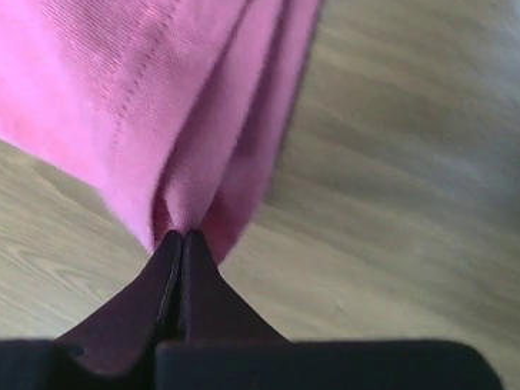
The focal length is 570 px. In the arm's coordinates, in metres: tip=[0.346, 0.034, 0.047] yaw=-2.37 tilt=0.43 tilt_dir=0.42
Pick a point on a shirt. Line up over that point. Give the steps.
Shirt: pixel (103, 9)
Where the gripper would land: (201, 216)
Gap right in the picture: about -0.028 m
Gap up in the picture: about 0.053 m
Picture right, in the arm's axes = (cos(yaw), sin(yaw)) = (cos(-2.37), sin(-2.37)) = (-0.717, -0.697)
Picture up, in the arm's axes = (-sin(yaw), cos(yaw)) = (0.697, -0.717)
Move = gap right * picture right + gap up * picture up = -0.028 * (-0.717, -0.697) + 0.053 * (0.697, -0.717) = (0.057, -0.018) m
Target = tip + move = (0.346, 0.034) + (0.057, -0.018) = (0.403, 0.016) m
Length of the move = sqrt(0.057^2 + (-0.018)^2) = 0.060 m
Lined up before moving (within 0.02 m)? 0.060 >= 0.02, so no
